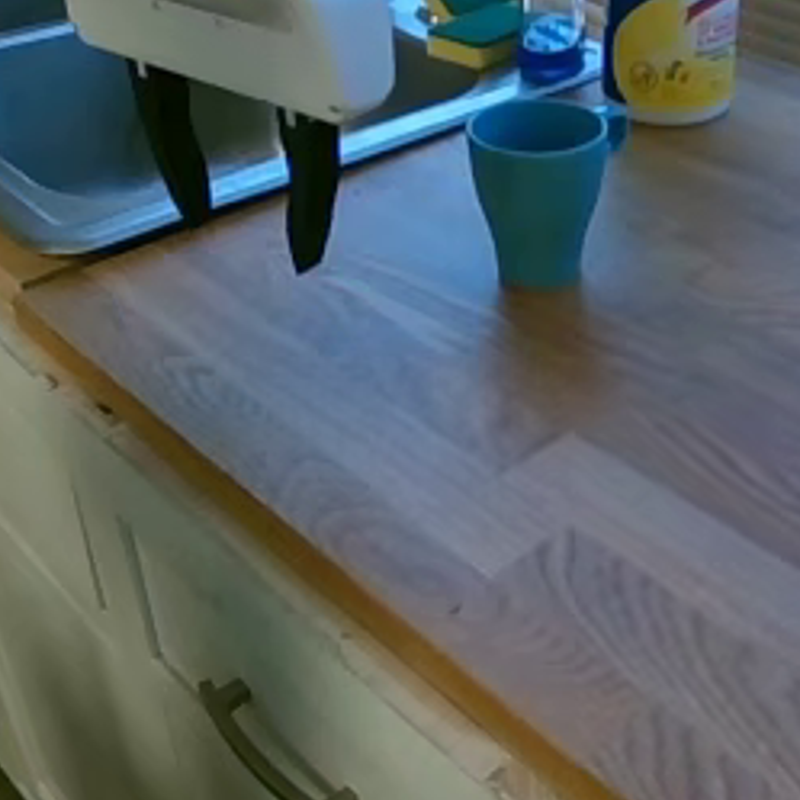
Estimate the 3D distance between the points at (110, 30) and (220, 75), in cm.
8.0
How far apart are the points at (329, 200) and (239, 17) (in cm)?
10.5
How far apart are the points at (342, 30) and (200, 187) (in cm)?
18.4
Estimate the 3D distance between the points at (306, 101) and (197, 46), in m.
0.072
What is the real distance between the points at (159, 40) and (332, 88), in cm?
12.0
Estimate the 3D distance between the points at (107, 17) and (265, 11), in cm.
11.8
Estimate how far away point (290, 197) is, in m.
0.626
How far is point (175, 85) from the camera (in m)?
0.654
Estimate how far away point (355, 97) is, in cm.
56.4
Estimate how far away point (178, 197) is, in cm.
68.4
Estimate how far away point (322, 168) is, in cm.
62.4
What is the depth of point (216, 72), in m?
0.605
